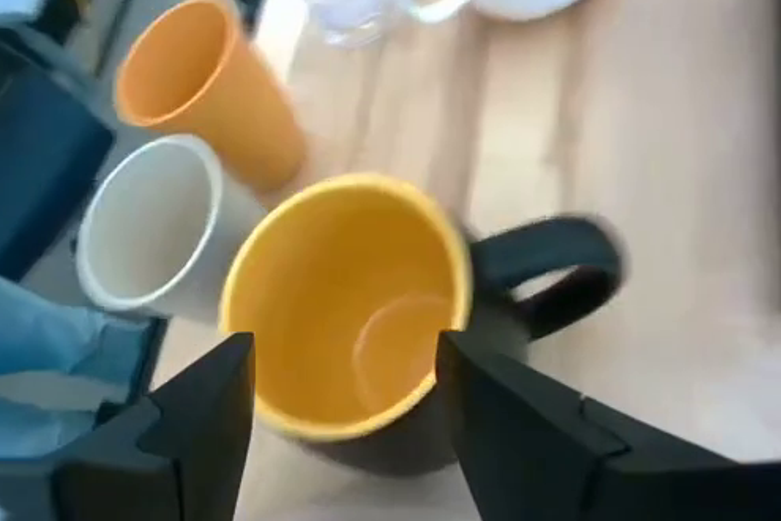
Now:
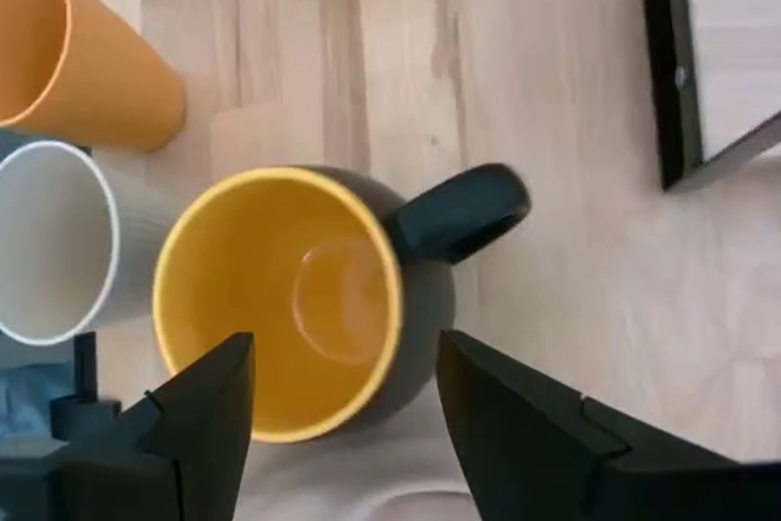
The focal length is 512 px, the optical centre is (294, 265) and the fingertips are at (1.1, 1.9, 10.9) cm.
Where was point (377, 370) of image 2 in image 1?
[410, 395]
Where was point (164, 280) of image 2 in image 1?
[238, 277]
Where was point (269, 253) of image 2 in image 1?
[344, 287]
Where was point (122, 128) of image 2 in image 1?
[244, 158]
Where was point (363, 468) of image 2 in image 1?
out of view
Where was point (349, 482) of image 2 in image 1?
out of view
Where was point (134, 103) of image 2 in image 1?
[260, 139]
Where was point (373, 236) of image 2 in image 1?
[453, 261]
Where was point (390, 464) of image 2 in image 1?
out of view
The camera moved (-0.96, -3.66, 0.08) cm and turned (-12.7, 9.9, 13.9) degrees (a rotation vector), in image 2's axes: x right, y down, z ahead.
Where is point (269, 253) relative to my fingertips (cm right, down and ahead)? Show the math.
In image 1: (344, 287)
Lens distortion: small
With the camera's turn undone = (344, 287) rotated by (12.7, -9.9, -13.9) degrees = (246, 171)
Shift in y = 171 - 253 = -82 px
Pixels from centre = 171 - 265 = -94 px
Depth = (focal length * move down - pixels from centre * move ahead) / shift = (512 * (-3.66) - (-94) * 0.08) / (-82) = (-1873.92 - (-7.52)) / (-82) = -1866.4 / (-82) = 22.8 cm
Right of the camera = (x - centre x) * depth / focal length = (269 - 294) * 22.8 / 512 = -1.1 cm
Down from the camera = (y - centre y) * depth / focal length = (253 - 265) * 22.8 / 512 = -0.5 cm
From the fingertips = (right, down, depth) - fingertips = (-1.1, -0.5, 22.8) - (1.1, 1.9, 10.9) = (-2.2, -2.4, 11.9) cm
Between the fingers? no
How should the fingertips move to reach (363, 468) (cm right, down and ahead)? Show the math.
In image 1: out of view, so can't triangulate
Depth by eye ~ 20.3 cm
Right of the camera = (x - centre x) * depth / focal length = (363 - 294) * 20.3 / 512 = 2.7 cm
Down from the camera = (y - centre y) * depth / focal length = (468 - 265) * 20.3 / 512 = 8.0 cm
From the fingertips = (right, down, depth) - fingertips = (2.7, 8.0, 20.3) - (1.1, 1.9, 10.9) = (1.6, 6.1, 9.4) cm
Between the fingers? no
